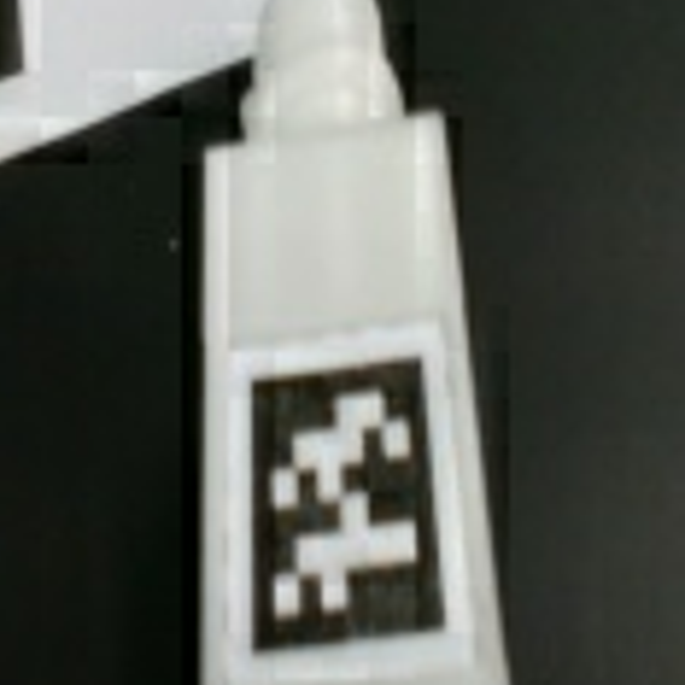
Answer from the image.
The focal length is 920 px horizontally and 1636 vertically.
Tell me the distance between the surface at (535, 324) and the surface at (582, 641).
30 mm
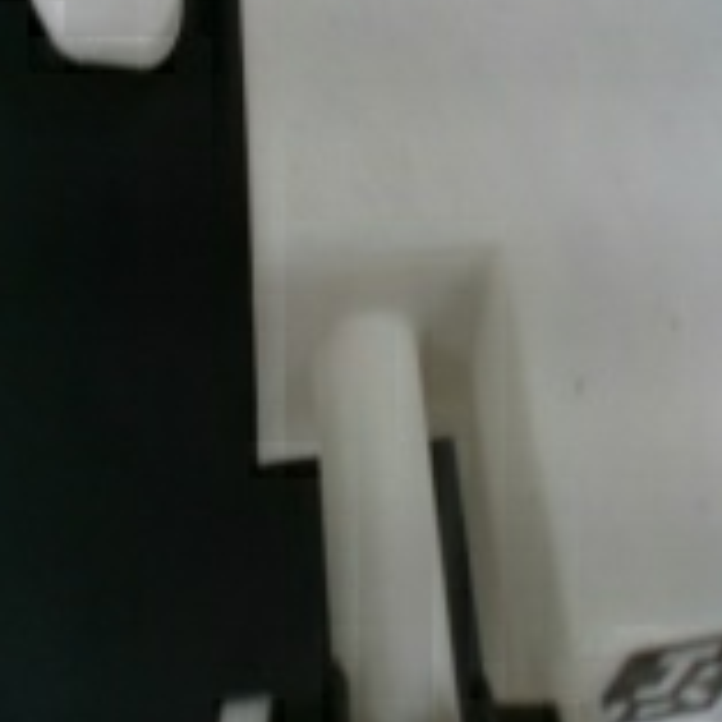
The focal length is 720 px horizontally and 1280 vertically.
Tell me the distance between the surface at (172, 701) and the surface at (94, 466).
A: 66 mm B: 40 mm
B: 40 mm
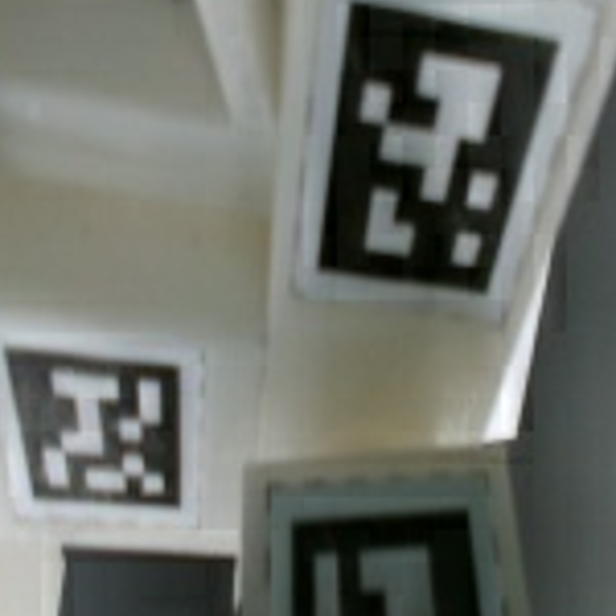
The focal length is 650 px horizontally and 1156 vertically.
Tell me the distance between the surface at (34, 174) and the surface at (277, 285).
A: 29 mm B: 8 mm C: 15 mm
A: 29 mm
